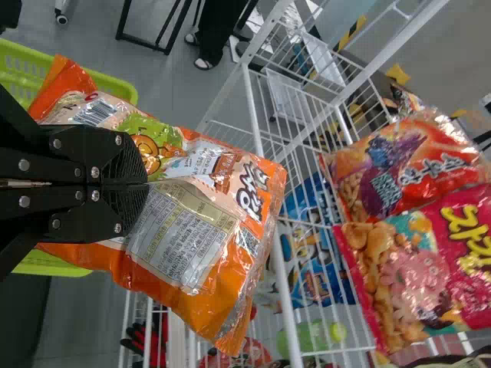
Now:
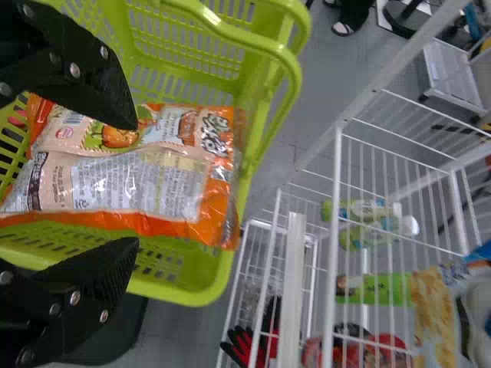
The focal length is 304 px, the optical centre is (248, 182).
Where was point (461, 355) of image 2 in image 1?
[265, 269]
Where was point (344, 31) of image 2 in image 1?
[205, 65]
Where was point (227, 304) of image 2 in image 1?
[123, 310]
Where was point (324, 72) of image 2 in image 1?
[190, 100]
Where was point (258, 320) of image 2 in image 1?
[149, 302]
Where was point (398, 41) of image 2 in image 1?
[250, 73]
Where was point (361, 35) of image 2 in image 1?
[219, 69]
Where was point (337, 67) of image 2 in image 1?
[201, 95]
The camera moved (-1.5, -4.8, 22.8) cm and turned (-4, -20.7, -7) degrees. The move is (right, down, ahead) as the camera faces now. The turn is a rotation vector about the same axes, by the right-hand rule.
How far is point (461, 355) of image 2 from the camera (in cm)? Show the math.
Same point in image 1: (265, 269)
Lens distortion: small
With the camera's turn undone = (265, 269) rotated by (4, 20.7, 7) degrees = (370, 261)
Parallax in y = 261 - 355 = -94 px
Pixels from centre = 261 - 182 = 79 px
Depth = (focal length · move down - pixels from centre · move ahead) / parallax = (304 · (-4.8) - 79 · 22.8) / (-94) = (-1459.2 - 1801.2) / (-94) = -3260.4 / (-94) = 34.7 cm
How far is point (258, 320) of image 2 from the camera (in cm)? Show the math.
Same point in image 1: (149, 302)
Lens distortion: small
With the camera's turn undone = (149, 302) rotated by (4, 20.7, 7) degrees = (251, 267)
Parallax in y = 267 - 320 = -53 px
Pixels from centre = 267 - 182 = 85 px
Depth = (focal length · move down - pixels from centre · move ahead) / parallax = (304 · (-4.8) - 85 · 22.8) / (-53) = (-1459.2 - 1938) / (-53) = -3397.2 / (-53) = 64.1 cm
